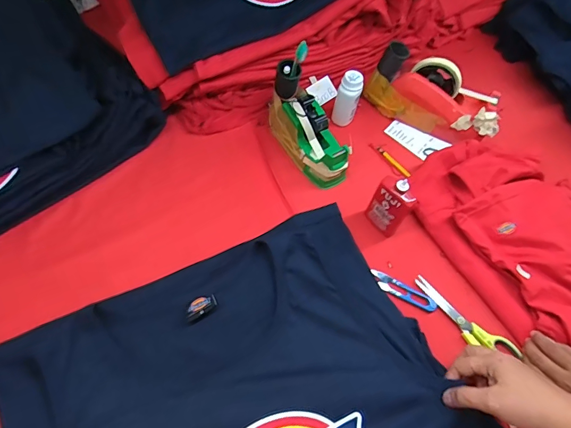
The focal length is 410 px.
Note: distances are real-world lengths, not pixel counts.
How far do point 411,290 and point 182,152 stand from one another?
0.429 meters

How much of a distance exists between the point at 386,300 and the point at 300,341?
0.136 meters

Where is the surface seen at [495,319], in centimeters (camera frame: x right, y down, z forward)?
(30.6, 15.3, 59.8)

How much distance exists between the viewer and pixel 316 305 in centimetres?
56.3

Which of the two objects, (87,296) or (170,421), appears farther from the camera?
(87,296)

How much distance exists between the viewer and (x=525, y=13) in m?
0.873

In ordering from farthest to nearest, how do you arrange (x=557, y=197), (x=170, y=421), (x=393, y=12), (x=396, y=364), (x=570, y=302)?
(x=393, y=12) → (x=557, y=197) → (x=570, y=302) → (x=396, y=364) → (x=170, y=421)

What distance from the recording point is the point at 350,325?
554 mm

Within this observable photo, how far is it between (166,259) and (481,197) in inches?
19.24

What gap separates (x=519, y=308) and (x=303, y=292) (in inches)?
12.37

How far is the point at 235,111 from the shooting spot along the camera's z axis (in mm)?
734

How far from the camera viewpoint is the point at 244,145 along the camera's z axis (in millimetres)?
701

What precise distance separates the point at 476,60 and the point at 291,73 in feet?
1.525

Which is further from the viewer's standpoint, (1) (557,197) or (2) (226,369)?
(1) (557,197)

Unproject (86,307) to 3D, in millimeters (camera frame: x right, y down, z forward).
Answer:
(-257, 121, 530)

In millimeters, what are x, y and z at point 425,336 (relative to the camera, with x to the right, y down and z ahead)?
(193, 170, 567)

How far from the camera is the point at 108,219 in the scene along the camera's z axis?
0.629 meters

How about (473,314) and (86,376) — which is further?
(473,314)

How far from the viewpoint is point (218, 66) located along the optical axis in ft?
2.117

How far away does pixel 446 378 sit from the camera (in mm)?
518

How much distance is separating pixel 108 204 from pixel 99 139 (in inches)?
3.90

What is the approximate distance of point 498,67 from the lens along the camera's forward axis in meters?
0.846

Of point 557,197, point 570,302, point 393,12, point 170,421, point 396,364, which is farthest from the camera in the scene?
point 393,12
